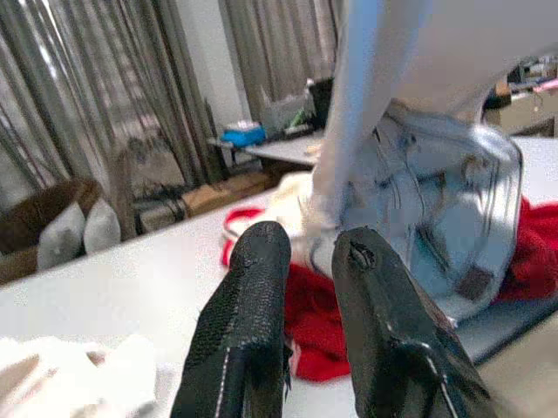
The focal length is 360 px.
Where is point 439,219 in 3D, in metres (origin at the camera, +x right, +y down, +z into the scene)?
(0.174, 0.011, 0.386)

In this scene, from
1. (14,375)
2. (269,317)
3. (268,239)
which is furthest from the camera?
(14,375)

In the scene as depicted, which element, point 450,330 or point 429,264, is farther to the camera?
point 429,264

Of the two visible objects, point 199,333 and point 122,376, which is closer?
point 199,333

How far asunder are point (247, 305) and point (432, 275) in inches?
13.38

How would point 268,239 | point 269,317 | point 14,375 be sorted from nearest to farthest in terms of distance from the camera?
point 269,317
point 268,239
point 14,375

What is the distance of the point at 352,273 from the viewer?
0.08 metres

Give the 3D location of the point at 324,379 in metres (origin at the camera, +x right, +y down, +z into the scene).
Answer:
(0.040, 0.158, 0.327)

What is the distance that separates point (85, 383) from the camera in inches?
12.15

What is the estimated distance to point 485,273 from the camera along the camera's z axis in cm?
34.9

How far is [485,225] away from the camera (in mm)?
377

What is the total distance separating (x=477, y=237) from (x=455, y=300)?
0.07 meters

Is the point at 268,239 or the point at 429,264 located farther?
the point at 429,264

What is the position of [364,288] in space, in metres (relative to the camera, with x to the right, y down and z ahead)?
(0.016, 0.016, 0.070)

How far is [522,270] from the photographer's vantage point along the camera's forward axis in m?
0.35

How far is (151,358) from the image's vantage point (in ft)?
1.20

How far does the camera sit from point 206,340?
0.06 metres

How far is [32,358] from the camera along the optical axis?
31.5 centimetres

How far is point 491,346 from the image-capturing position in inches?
12.49

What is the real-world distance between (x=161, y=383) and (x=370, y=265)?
37.1cm

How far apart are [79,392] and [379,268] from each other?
1.076 feet

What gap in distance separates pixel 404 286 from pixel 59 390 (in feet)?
1.11
